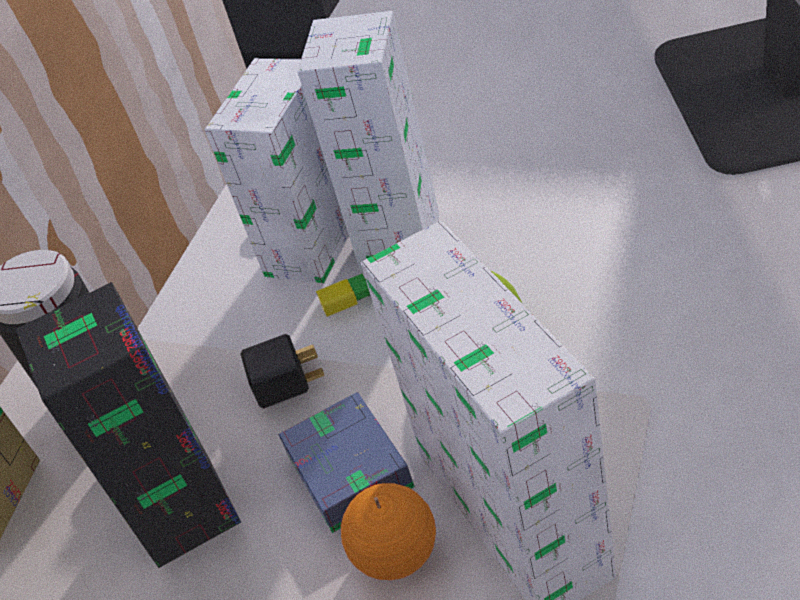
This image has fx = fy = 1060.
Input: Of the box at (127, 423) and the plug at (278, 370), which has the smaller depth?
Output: box
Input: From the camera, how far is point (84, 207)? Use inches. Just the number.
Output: 56.2
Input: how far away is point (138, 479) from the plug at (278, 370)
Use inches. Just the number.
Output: 6.4
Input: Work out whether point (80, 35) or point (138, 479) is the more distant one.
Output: point (80, 35)
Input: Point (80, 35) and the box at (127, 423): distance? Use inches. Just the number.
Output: 34.0
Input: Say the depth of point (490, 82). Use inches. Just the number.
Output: 44.1
